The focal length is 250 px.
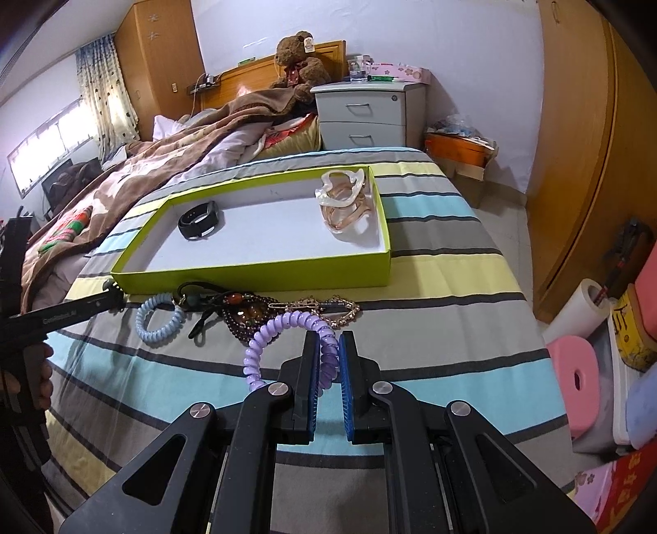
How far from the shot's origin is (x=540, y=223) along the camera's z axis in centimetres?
72.6

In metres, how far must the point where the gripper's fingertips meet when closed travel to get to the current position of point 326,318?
0.04

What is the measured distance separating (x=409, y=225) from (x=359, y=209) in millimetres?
54

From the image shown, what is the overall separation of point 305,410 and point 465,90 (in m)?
1.43

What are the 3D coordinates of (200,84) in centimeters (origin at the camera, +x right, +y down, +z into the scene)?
(-106.4, -161.0, 146.7)

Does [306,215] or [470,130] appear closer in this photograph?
[306,215]

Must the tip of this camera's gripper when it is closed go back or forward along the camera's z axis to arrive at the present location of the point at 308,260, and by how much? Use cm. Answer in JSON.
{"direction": "forward", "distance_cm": 3.8}

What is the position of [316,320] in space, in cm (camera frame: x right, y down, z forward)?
(-0.5, 2.3, 13.1)

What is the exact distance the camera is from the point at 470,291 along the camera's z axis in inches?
6.73

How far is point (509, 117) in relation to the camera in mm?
823

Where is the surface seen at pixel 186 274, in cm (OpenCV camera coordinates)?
(-11.3, -0.1, 18.3)

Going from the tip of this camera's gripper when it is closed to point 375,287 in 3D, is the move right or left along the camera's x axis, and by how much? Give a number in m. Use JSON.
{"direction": "right", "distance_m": 0.036}

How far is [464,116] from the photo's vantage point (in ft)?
3.11

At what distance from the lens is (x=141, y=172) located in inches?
33.61

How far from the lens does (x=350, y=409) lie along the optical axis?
7.1 cm

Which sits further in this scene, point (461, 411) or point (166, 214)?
point (166, 214)

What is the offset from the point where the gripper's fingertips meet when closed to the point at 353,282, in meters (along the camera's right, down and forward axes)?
(0.018, -0.032, 0.054)

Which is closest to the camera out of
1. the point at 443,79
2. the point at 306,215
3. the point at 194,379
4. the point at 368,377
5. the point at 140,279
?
the point at 368,377

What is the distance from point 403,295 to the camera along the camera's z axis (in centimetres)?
17.8

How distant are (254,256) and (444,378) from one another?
18.6 cm

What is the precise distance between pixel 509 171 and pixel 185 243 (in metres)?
1.47

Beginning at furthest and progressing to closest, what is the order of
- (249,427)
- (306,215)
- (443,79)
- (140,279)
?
(443,79), (306,215), (140,279), (249,427)

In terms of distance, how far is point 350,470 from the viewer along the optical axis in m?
0.10

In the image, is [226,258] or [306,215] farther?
[306,215]

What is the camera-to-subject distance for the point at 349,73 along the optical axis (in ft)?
3.41

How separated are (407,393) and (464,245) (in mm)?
177

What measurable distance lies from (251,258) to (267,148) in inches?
32.44
